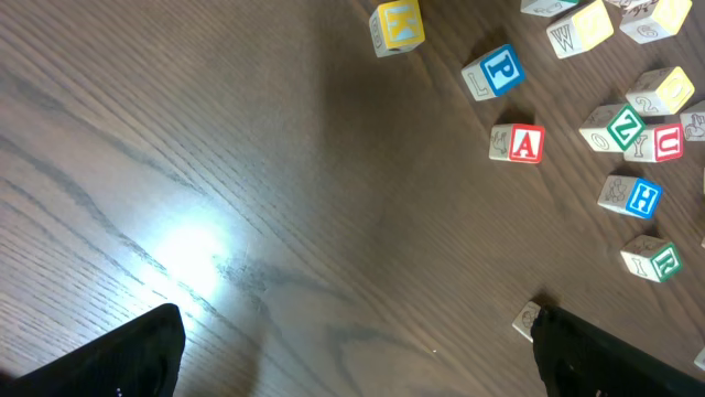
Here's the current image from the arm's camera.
Operator: Does a leftward nudge carry the blue-faced cube at (492, 75) toward the centre or away from the centre of the image?
Robot: toward the centre
Operator: To get closer to the wooden cube at (650, 254), which way should the gripper slide sideways in the camera's view, right or left?
Robot: right
Operator: To line up the gripper with the blue-faced cube at (492, 75), which way, right or left, should the gripper be moved in the camera's view?
Robot: right
